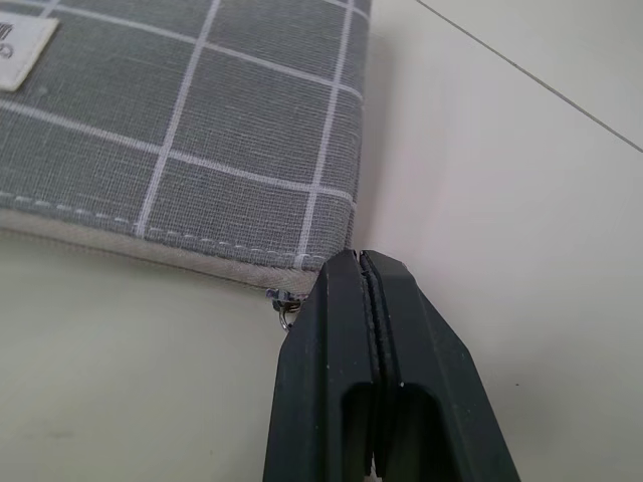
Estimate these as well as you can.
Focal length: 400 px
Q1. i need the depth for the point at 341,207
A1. The camera is 0.098 meters from the point at 341,207.

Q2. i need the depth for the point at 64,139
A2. The camera is 0.089 meters from the point at 64,139.

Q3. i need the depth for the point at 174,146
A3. The camera is 0.094 meters from the point at 174,146.

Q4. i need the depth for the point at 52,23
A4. The camera is 0.099 meters from the point at 52,23.

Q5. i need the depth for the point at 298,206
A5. The camera is 0.095 meters from the point at 298,206.

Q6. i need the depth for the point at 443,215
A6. The camera is 0.119 meters from the point at 443,215.

